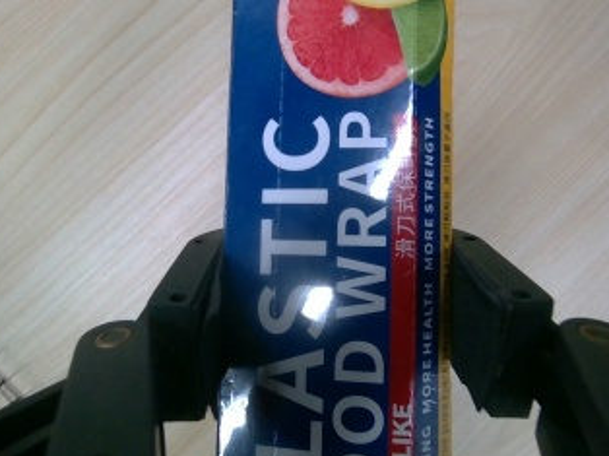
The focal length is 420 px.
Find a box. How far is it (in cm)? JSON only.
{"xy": [334, 392], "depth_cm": 8.0}
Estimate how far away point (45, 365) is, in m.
0.21
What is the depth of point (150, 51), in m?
0.21
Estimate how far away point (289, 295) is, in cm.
8.3
